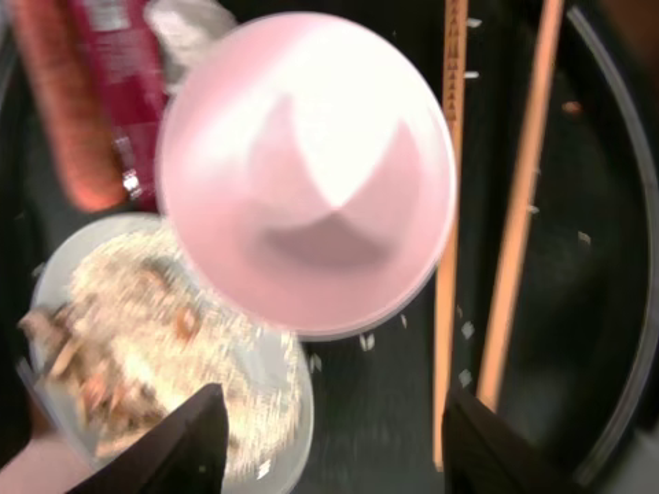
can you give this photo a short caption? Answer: a gripper's view of dishes, food and chopsticks on a dark surface.
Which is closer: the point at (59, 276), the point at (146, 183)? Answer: the point at (146, 183)
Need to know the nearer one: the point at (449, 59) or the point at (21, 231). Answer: the point at (449, 59)
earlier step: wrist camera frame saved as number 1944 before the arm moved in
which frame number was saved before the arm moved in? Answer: it was frame number 1944.
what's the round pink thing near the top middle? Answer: a pink bowl
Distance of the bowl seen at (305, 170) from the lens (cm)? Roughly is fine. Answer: ~21 centimeters
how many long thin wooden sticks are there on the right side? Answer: there are two of them.
